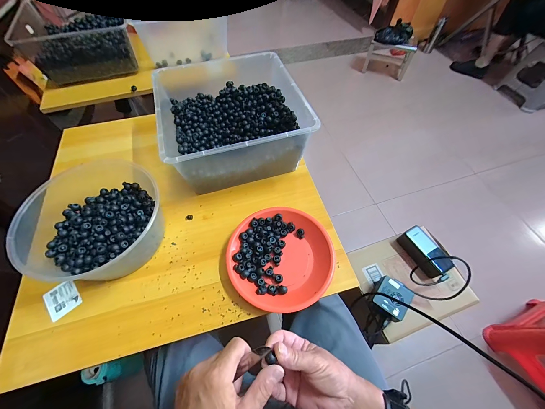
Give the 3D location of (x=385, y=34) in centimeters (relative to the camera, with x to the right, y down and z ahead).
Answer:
(62.7, -93.9, 129.2)

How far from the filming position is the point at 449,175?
4.267 ft

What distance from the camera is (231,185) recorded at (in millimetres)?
519

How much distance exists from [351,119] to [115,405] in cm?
190.5

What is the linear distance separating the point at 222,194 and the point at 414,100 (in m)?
1.499

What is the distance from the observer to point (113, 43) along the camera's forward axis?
0.671 metres

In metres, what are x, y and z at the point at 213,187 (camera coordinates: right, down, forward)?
(-0.127, -0.036, 0.506)

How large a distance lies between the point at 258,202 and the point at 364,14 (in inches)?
71.25

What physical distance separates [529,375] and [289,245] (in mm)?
854

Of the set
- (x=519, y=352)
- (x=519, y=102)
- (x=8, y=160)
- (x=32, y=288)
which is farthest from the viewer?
(x=519, y=102)

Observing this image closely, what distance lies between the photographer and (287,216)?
47.8 cm

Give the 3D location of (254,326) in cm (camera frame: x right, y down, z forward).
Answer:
(-4.7, 31.8, 60.7)

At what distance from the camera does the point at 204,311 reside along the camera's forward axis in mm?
405

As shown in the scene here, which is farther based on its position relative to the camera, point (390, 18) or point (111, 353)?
point (390, 18)

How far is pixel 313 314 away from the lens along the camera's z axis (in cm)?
50.1

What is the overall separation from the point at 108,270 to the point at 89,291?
0.073 metres

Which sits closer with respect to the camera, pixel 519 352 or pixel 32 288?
pixel 32 288

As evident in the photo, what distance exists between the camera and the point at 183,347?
46.1 centimetres

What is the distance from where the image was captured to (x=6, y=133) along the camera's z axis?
1.823 ft

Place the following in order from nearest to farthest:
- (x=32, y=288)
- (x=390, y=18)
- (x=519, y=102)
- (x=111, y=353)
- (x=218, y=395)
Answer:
(x=218, y=395)
(x=111, y=353)
(x=32, y=288)
(x=519, y=102)
(x=390, y=18)

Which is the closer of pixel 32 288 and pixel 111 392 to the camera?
pixel 32 288

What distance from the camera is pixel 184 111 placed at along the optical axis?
1.858ft

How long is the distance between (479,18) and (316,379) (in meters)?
2.012
